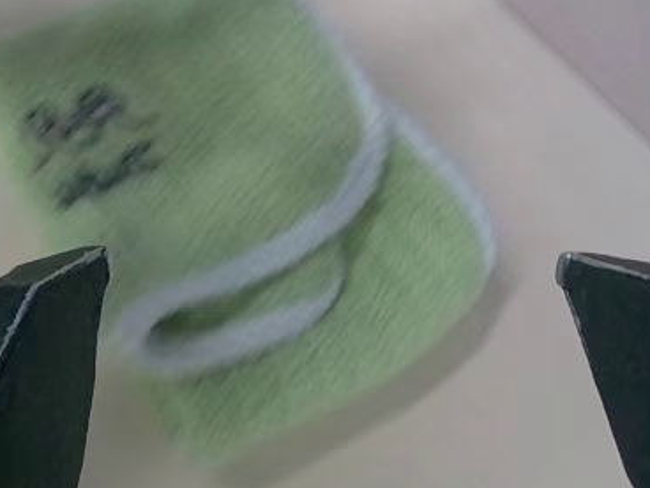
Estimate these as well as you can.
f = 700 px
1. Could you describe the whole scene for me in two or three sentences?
A folded green cloth with a pale blue-grey edge and a dark marking lies on a light surface. The dark tips of a gripper reach in from the left and right, and the picture is a little blurry.
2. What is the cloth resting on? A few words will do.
On a pale, flat surface
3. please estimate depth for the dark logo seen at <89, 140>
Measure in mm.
237 mm
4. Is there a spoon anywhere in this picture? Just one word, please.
No
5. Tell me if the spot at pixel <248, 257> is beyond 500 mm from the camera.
No
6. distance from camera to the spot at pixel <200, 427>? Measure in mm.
209 mm
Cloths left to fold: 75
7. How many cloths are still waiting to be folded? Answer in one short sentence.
There are 75 cloths left to fold.
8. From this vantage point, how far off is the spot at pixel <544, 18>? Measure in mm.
337 mm
